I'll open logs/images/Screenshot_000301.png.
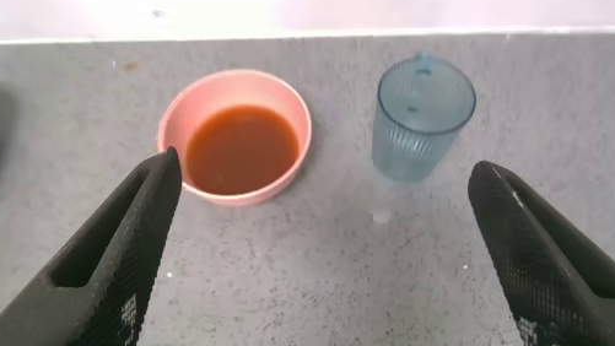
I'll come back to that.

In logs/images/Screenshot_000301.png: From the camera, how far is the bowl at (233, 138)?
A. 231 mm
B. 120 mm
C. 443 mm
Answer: C.
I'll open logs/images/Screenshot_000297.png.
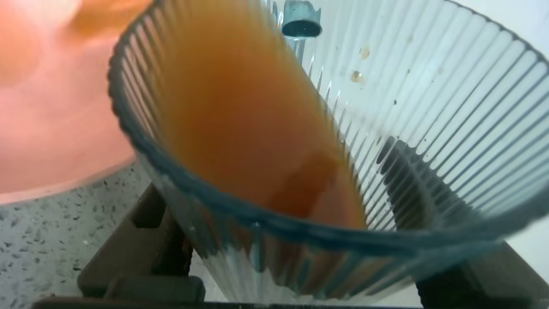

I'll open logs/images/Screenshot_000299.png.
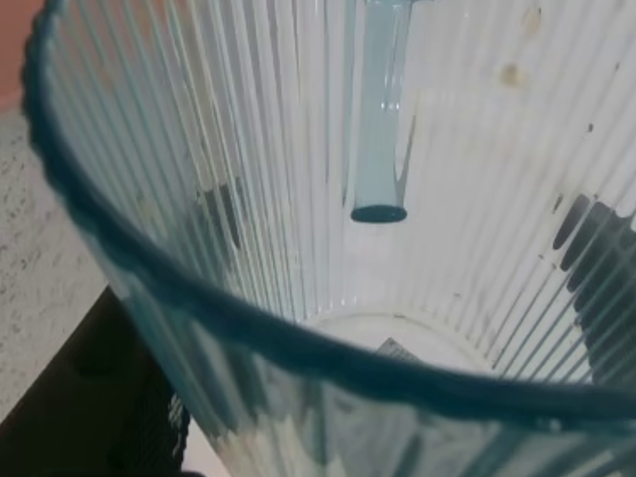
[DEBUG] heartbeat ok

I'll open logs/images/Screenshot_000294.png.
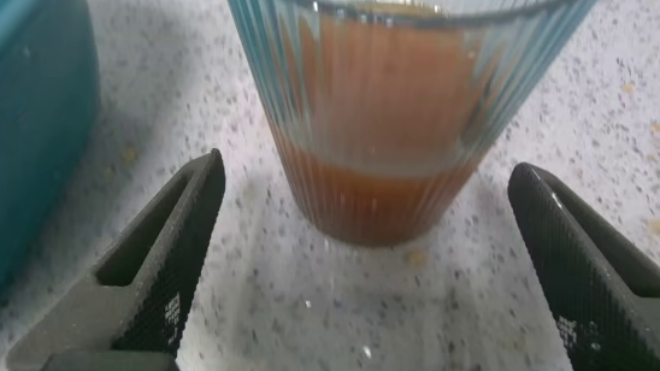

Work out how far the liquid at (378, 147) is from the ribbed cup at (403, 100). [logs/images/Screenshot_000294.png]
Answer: 16 mm
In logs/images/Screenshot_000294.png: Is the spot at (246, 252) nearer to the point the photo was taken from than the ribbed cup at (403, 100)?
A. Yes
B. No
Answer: B.
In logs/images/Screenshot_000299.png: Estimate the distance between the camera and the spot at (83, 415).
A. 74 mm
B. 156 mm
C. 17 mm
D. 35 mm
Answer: A.
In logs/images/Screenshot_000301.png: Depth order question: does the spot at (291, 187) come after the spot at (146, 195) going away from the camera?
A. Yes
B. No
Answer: A.
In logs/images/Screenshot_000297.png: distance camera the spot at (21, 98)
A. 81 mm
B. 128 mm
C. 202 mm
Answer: B.
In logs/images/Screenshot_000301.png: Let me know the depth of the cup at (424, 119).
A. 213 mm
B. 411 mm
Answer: B.
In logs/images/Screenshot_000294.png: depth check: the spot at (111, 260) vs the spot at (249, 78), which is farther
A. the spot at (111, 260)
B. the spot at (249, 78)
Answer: B.
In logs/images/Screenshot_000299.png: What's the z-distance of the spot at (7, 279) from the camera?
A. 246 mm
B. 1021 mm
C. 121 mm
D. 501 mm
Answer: A.
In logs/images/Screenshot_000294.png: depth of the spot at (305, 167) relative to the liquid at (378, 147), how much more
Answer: 24 mm
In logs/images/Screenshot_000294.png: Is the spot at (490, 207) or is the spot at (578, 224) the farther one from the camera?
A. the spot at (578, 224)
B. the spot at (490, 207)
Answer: B.
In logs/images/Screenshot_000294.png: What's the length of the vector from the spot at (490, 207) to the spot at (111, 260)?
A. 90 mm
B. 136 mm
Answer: B.
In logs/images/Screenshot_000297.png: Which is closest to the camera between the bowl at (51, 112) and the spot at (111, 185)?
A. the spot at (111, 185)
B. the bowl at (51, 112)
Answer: B.
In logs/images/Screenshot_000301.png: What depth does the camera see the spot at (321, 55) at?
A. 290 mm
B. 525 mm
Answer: B.
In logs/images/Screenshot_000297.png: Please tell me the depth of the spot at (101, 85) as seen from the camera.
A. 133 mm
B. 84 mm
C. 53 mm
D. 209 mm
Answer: A.
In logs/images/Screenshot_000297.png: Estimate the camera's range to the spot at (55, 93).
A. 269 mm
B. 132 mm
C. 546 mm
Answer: B.
